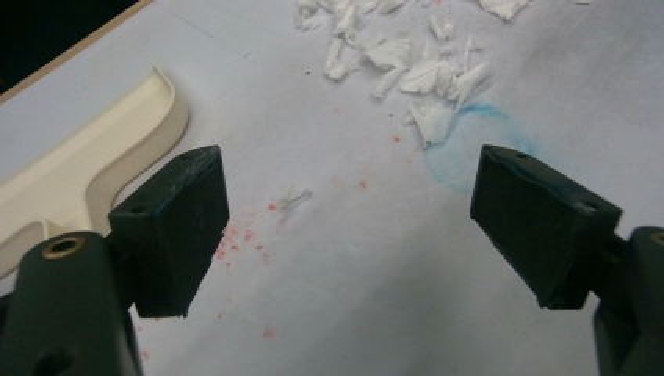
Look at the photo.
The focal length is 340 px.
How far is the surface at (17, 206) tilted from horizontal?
approximately 4°
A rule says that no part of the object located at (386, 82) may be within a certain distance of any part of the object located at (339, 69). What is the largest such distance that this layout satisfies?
approximately 0.022 m
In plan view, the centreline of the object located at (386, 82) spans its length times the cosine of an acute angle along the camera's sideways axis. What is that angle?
approximately 52°
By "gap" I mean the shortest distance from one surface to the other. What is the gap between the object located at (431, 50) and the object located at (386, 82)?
approximately 0.013 m
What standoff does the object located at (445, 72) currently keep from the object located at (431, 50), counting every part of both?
approximately 0.010 m
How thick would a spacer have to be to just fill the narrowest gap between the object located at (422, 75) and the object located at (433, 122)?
approximately 0.010 m
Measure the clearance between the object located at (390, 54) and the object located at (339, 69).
approximately 0.009 m
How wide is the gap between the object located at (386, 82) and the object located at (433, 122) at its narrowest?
approximately 0.020 m
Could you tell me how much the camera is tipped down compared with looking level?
approximately 53°
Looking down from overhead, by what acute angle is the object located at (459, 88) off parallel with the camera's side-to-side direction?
approximately 43°
